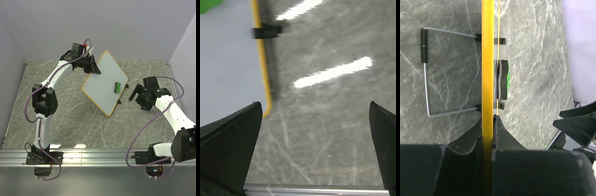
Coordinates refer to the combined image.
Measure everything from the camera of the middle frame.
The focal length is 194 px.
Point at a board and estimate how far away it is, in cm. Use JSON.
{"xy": [204, 60], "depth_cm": 24.0}
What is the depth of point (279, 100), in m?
0.317
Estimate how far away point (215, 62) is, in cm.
24.5
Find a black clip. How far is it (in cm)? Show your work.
Position in the image: (266, 31)
Edge pixels: (252, 30), (282, 30)
Span in the image = 282 - 252 = 30 px
True span ~ 3.9 cm
Depth = focal length * true span / span in the image = 194 * 3.9 / 30 = 25.2 cm
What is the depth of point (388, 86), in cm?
24.0
